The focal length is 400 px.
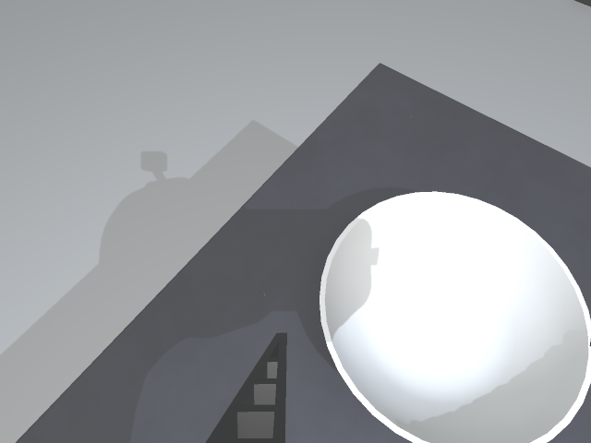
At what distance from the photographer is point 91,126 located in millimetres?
1186

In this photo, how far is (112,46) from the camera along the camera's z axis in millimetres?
1354

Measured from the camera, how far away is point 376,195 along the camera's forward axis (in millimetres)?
305

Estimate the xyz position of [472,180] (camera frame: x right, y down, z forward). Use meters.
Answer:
(0.138, -0.032, 0.312)

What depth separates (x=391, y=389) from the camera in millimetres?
227

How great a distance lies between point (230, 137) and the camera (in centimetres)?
117.1

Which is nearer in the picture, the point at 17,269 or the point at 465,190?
the point at 465,190

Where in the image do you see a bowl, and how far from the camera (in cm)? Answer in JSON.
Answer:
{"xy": [455, 322], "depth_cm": 25.5}

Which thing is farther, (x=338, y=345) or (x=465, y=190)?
(x=465, y=190)

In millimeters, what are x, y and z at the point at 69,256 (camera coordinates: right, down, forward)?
(-558, 86, 989)

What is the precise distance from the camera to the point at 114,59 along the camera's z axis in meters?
1.32

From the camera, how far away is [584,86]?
128.5cm

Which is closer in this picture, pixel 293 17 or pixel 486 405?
pixel 486 405

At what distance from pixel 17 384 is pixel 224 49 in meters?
1.11

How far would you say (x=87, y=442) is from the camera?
0.739ft

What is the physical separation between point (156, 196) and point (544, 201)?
955 millimetres

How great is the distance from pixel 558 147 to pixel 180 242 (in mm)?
1100

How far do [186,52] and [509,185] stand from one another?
128.1 centimetres
